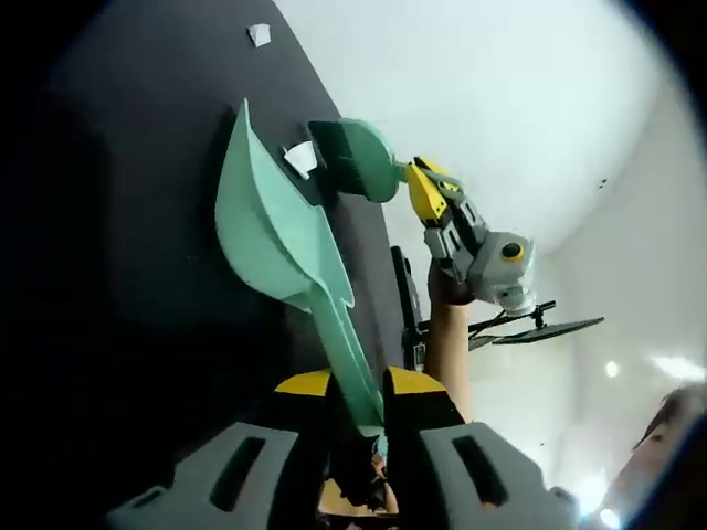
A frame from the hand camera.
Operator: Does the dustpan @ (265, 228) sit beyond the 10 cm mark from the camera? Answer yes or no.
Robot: No.
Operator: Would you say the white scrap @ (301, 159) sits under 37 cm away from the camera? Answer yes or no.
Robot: Yes.
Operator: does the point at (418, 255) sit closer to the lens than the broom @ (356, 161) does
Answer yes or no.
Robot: No.
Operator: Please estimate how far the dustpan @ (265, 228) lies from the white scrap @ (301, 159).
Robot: Approx. 16.8 cm.
